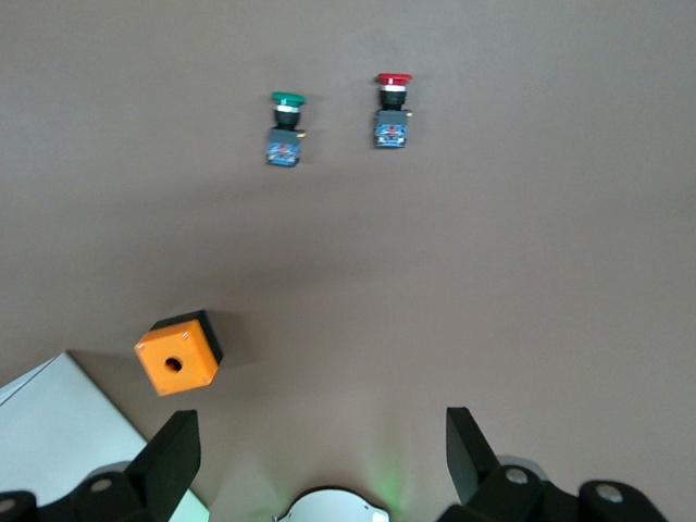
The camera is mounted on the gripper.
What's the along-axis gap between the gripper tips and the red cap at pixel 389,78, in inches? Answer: Around 12.4 in
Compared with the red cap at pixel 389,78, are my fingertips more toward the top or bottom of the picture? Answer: Bottom
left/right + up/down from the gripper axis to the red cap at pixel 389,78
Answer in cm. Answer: 5.6 cm right, then 22.3 cm up
